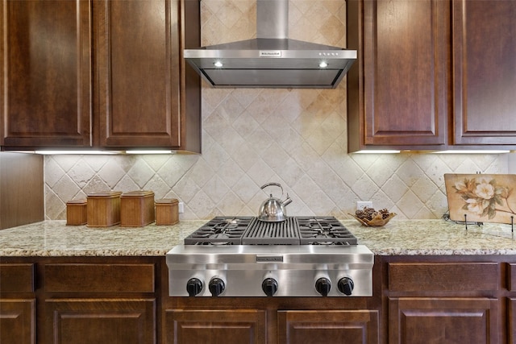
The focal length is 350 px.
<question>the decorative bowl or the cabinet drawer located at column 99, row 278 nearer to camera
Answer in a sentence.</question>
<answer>Checking the decorative bowl against the cabinet drawer located at column 99, row 278, the one with less depth is the cabinet drawer.</answer>
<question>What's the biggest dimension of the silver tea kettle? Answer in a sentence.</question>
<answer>End to end, the silver tea kettle spans about 23 cm.</answer>
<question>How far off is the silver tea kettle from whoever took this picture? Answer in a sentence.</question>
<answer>The camera sees the silver tea kettle at a depth of 202 cm.</answer>
